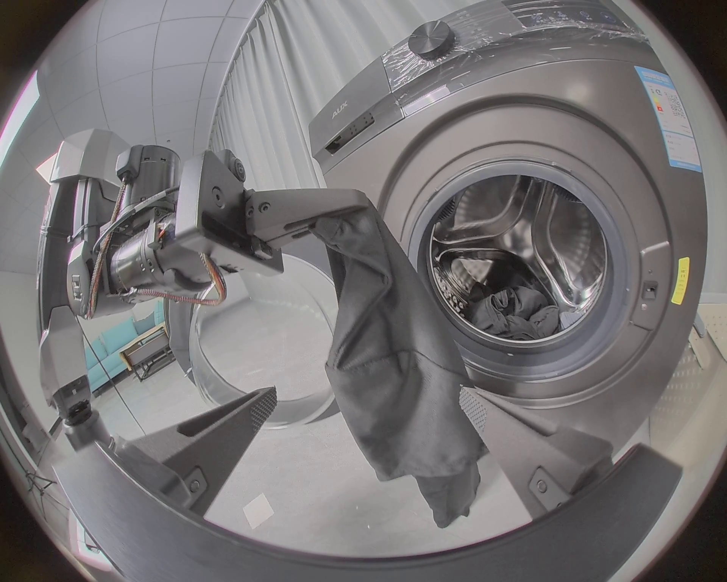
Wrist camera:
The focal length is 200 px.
distance camera to the spot at (480, 230) - 464 mm
distance camera to the spot at (530, 385) - 242 mm
distance camera to the spot at (358, 160) - 292 mm
distance camera to the spot at (361, 351) - 132 mm
distance camera to the spot at (305, 280) - 310 mm
distance camera to the spot at (358, 196) - 116 mm
